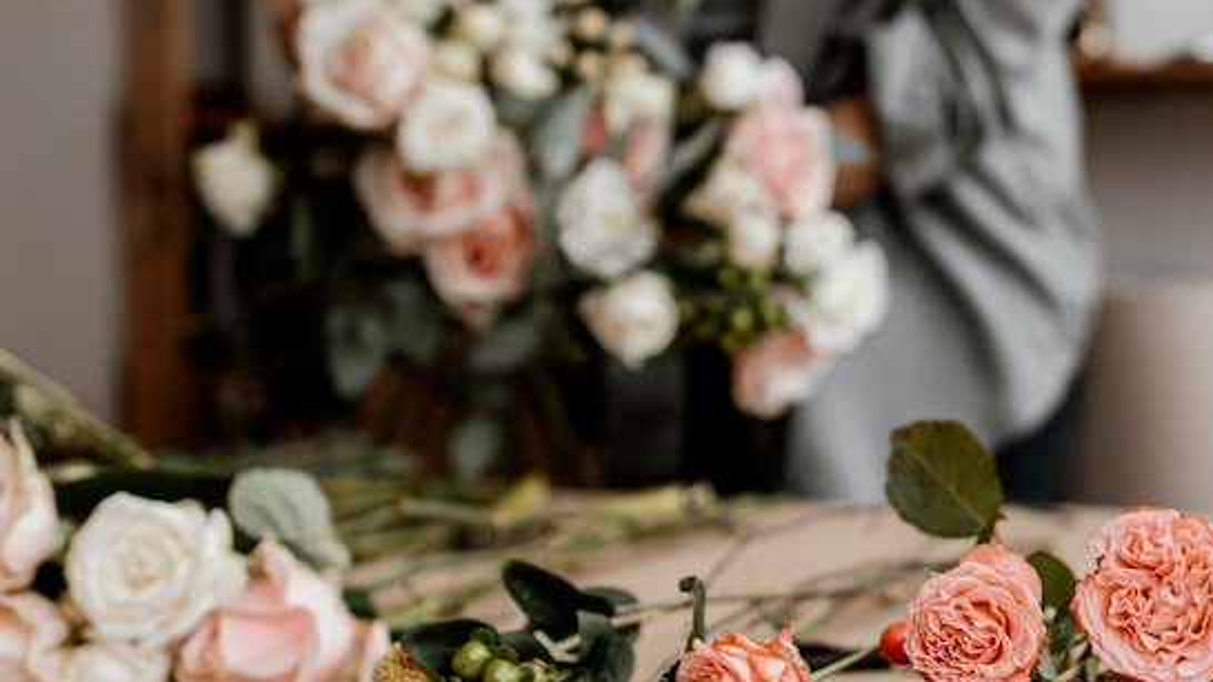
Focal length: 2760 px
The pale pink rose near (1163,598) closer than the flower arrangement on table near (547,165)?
yes

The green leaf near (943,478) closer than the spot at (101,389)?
yes

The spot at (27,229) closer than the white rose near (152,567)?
no

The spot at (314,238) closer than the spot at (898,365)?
yes

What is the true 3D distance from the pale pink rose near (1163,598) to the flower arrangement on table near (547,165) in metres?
about 0.82 m

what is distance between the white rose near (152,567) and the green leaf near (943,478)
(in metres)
about 0.26 m

